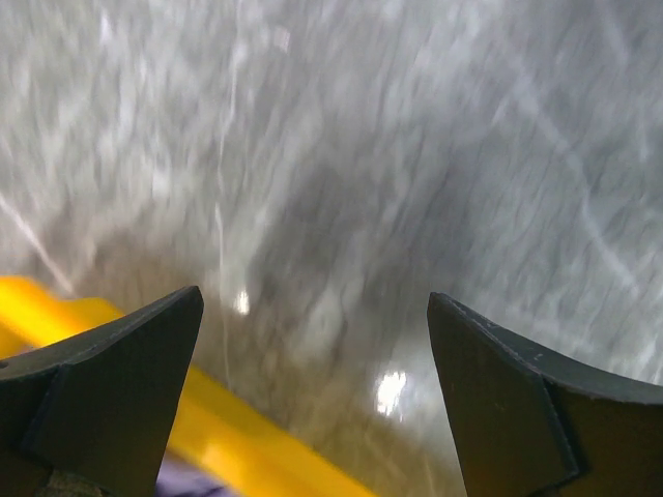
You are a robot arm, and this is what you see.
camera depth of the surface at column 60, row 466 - 0.074m
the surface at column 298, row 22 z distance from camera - 0.186m
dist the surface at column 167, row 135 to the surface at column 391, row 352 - 0.148m
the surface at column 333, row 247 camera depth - 0.190m
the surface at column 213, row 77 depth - 0.189m
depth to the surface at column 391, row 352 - 0.190m
